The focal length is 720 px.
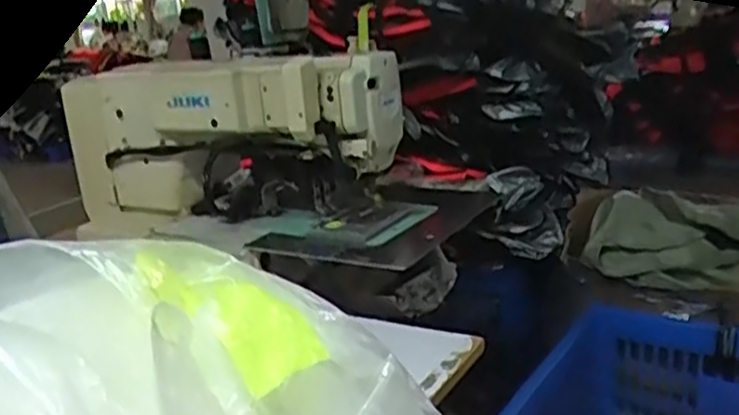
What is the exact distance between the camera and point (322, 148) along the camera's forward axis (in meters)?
1.012

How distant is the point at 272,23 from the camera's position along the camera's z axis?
1.529 meters

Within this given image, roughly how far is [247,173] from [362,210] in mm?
187

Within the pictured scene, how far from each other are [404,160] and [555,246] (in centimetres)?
39.2

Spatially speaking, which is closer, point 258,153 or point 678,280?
point 258,153

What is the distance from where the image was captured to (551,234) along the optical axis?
5.362 feet

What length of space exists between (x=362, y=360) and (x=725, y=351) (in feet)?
3.979

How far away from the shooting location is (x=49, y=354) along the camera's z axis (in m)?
0.395

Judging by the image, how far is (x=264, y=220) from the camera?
1.115m

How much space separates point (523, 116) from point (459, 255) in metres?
0.366

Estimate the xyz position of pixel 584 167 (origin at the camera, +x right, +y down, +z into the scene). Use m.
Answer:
(0.513, -0.096, 1.711)

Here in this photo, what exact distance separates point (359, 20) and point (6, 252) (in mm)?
1311

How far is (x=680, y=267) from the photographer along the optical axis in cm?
148.4

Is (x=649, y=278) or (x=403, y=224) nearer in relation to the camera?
(x=403, y=224)

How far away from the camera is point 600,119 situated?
71.04 inches

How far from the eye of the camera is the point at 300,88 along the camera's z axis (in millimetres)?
936

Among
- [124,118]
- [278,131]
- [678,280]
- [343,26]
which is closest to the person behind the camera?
[278,131]

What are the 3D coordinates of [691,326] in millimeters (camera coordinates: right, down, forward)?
(637, 234, 1419)

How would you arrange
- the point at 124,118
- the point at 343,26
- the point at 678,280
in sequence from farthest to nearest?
1. the point at 343,26
2. the point at 678,280
3. the point at 124,118

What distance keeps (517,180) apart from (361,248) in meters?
0.667

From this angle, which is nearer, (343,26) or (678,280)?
(678,280)

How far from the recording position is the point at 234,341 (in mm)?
421

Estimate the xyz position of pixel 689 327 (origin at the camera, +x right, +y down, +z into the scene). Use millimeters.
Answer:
(634, 239, 1425)
